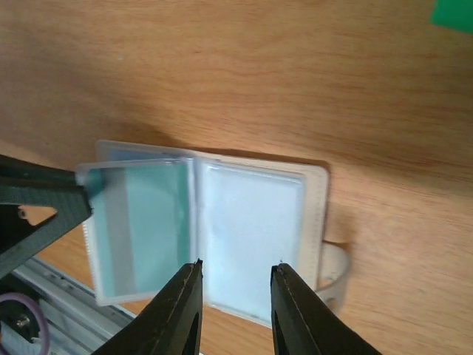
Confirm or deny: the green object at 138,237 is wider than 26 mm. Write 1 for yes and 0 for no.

1

